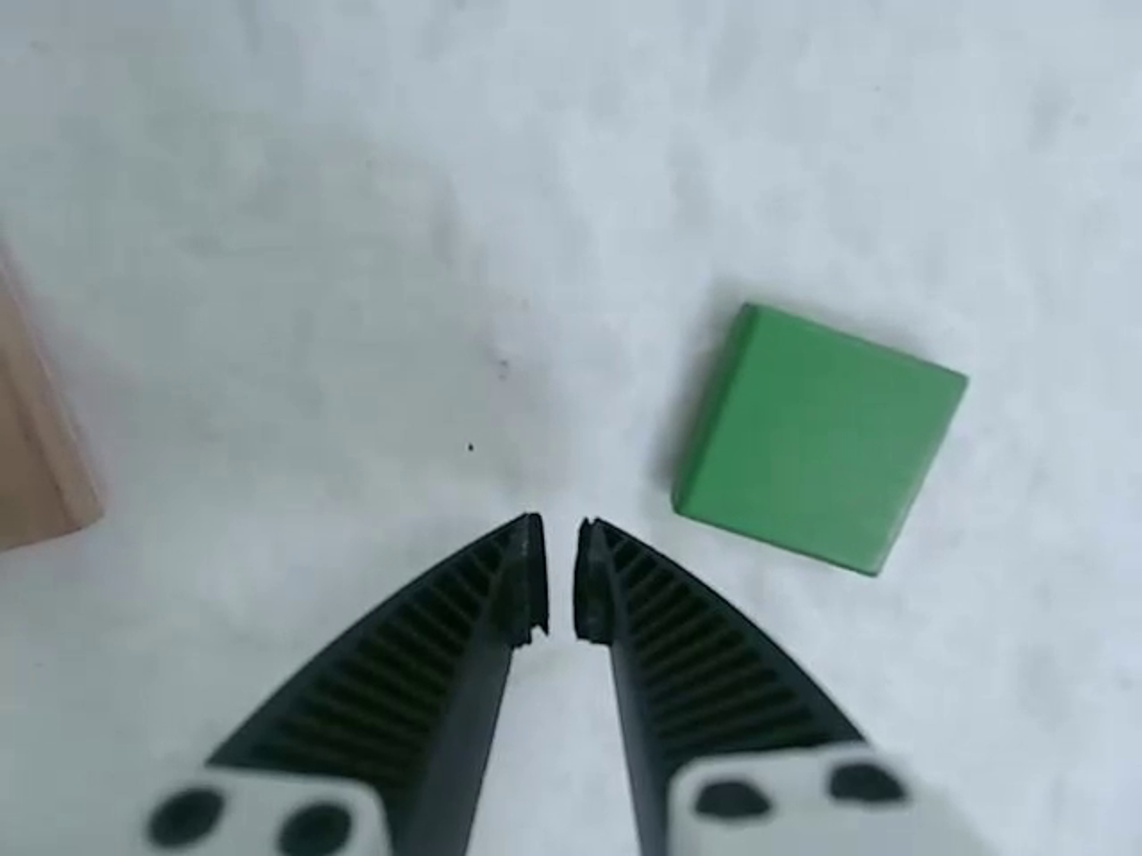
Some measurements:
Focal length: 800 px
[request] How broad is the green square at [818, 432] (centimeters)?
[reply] 3.7
